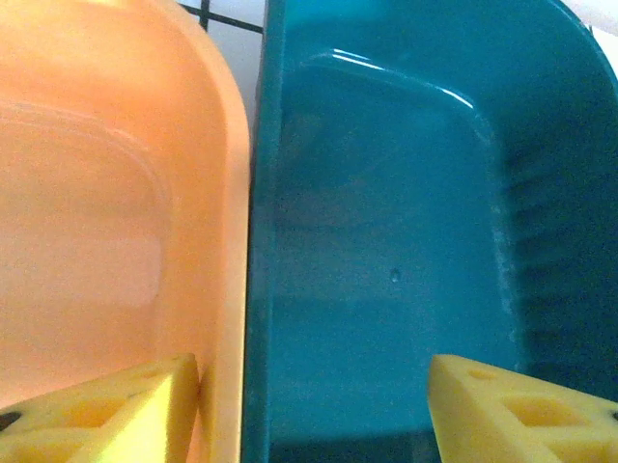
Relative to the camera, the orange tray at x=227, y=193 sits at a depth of nine centimetres.
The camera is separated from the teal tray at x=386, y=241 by eighteen centimetres.
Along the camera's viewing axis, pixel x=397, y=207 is nineteen centimetres out.
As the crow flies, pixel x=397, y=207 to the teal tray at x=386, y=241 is two centimetres.
